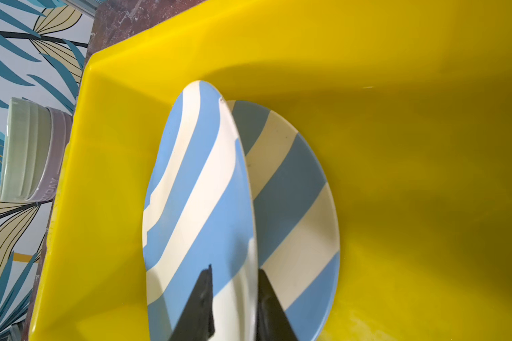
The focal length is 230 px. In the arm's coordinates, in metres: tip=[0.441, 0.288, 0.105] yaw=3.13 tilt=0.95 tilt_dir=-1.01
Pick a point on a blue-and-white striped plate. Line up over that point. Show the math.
Blue-and-white striped plate: pixel (297, 227)
Spot straight below the gripper: (232, 278)
Offset right in the picture ≈ 0.005 m
Offset up in the picture ≈ 0.018 m
Picture right, in the arm's axes = (cos(yaw), sin(yaw)) = (cos(3.13), sin(3.13)) = (-1.000, 0.012)
Picture up, in the arm's axes = (-sin(yaw), cos(yaw)) = (-0.012, -1.000)
Move = offset right × picture right + offset up × picture up = 0.005 × (-1.000, 0.012) + 0.018 × (-0.012, -1.000) = (-0.005, -0.018) m
Target = tip + move = (0.441, 0.288) + (-0.005, -0.018) = (0.436, 0.270) m
Distance to move = √((-0.005)² + (-0.018)²) = 0.019 m
Lined up before the move (within 0.02 m)? 0.019 < 0.02, so yes
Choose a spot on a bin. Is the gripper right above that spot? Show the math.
Bin: pixel (399, 50)
Spot straight below the gripper: (232, 278)
Offset right in the picture ≈ 0.075 m
Offset up in the picture ≈ 0.095 m
Picture right, in the arm's axes = (cos(yaw), sin(yaw)) = (cos(3.13), sin(3.13)) = (-1.000, 0.012)
Picture up, in the arm's axes = (-sin(yaw), cos(yaw)) = (-0.012, -1.000)
Move = offset right × picture right + offset up × picture up = 0.075 × (-1.000, 0.012) + 0.095 × (-0.012, -1.000) = (-0.076, -0.094) m
Target = tip + move = (0.441, 0.288) + (-0.076, -0.094) = (0.365, 0.194) m
Distance to move = √((-0.076)² + (-0.094)²) = 0.121 m
Lined up (within 0.02 m)? 0.121 ≥ 0.02, so no
